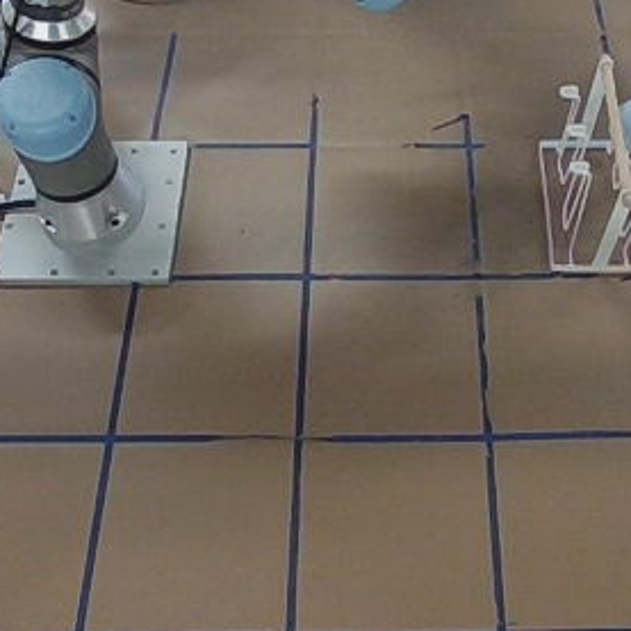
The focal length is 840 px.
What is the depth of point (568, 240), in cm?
119.1
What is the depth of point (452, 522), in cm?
100.8
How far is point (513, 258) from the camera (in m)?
1.191
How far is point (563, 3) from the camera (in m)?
1.452
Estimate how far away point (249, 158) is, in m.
1.287
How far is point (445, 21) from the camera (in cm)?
143.6
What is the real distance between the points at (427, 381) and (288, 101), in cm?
53.8
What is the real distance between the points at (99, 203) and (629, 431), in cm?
76.6
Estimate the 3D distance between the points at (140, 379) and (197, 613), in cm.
31.6
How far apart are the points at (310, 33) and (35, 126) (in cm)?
56.1
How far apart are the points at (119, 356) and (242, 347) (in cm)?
16.4
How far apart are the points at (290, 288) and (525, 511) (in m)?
0.438
